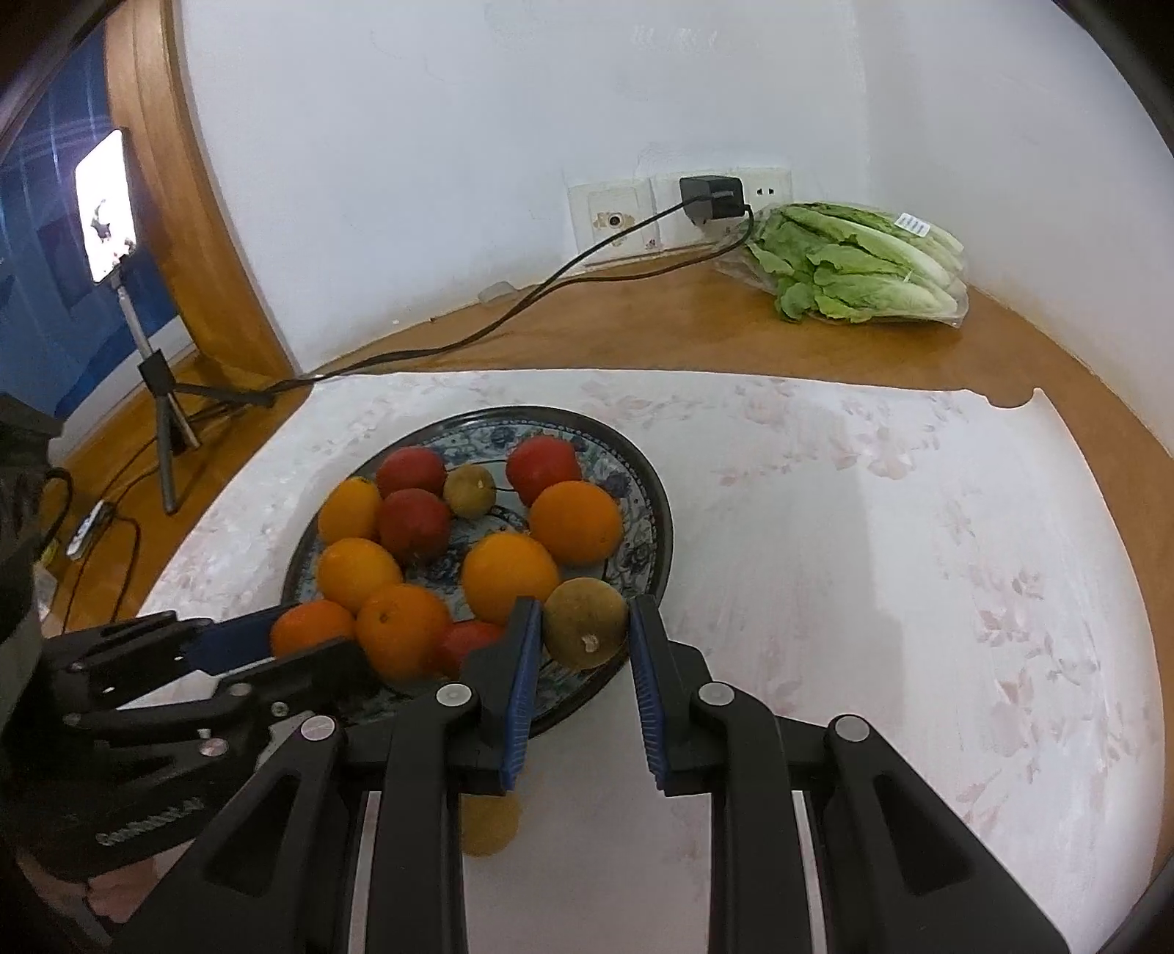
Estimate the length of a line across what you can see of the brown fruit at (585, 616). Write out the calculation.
True size ≈ 2.5 cm
Endpoints: (585, 577), (585, 670)
Size in the image = 670 − 577 = 93 px
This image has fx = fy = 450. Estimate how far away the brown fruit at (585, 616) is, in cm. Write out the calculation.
Distance = focal length × true size / size in the image = 450 × 2.5 / 93 = 12.1 cm
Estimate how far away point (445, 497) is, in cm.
19.3
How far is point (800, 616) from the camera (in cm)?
14.6
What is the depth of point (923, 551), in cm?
14.8
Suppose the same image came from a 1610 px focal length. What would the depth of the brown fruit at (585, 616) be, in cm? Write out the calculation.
Distance = focal length × true size / size in the image = 1610 × 2.5 / 93 = 43.3 cm
